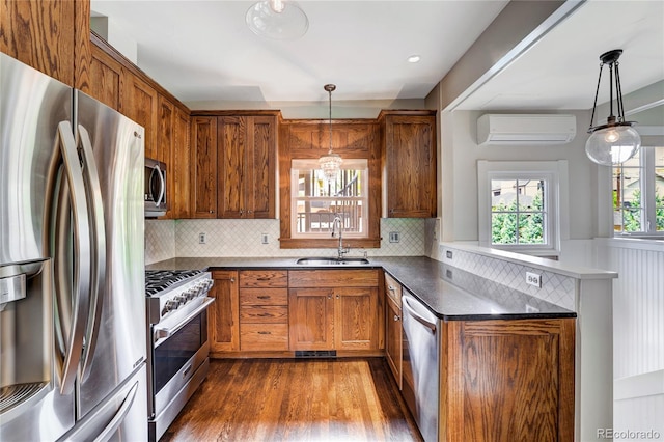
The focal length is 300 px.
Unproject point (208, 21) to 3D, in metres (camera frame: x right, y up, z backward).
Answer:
(-0.85, 1.37, -2.08)

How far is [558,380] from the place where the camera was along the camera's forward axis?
1467mm

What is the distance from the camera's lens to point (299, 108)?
3.53 m

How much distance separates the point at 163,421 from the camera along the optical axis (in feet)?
6.24

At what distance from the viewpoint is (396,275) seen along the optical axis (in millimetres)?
2414

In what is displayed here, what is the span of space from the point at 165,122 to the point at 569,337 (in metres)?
3.22

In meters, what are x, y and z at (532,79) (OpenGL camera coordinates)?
(1.69, 1.19, -2.56)

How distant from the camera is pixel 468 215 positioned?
3234 millimetres

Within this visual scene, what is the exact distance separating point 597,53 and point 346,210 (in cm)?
248

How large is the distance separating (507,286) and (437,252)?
3.91ft

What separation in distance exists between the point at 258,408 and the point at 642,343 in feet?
10.8

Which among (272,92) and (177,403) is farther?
(272,92)

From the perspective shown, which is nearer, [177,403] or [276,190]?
[177,403]

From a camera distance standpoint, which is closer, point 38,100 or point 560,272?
point 38,100

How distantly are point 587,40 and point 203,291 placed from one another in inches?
129

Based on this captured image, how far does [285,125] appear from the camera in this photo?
3.42 metres

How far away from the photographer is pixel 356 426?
197cm

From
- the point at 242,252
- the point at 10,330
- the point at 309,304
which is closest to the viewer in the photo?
the point at 10,330

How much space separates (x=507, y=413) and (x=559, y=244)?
2.58 metres

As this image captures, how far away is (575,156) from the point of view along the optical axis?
11.0ft

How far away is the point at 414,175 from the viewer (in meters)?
3.18

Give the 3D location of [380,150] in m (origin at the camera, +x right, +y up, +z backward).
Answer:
(0.55, 0.79, -3.44)

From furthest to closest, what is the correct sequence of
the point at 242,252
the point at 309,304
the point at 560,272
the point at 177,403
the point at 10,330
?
the point at 242,252, the point at 309,304, the point at 177,403, the point at 560,272, the point at 10,330
